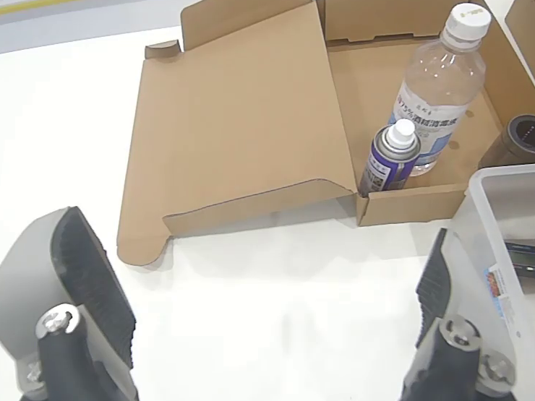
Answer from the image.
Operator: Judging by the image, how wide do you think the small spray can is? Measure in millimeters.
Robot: 42 mm
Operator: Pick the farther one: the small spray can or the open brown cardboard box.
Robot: The open brown cardboard box
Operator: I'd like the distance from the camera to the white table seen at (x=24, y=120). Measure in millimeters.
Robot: 506 mm
